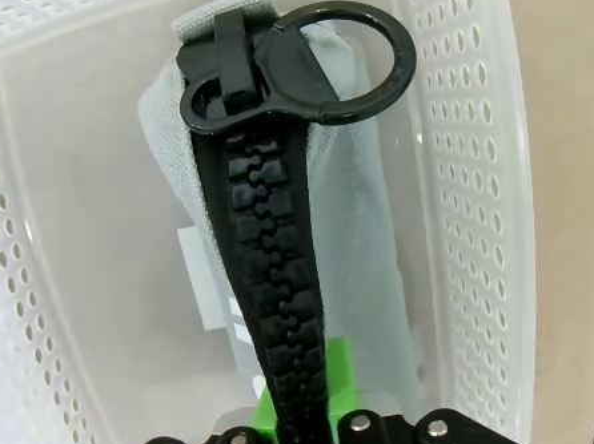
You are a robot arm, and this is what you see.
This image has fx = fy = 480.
Between the point at (32,120) and the point at (72,435), what's the distance (meters)?
0.155 m
Which lies at a shorter distance from the camera: the point at (368,416) or the grey pouch @ (358,230)?
the point at (368,416)
Tell me if the point at (252,209) is farther away than the point at (129,266).
no
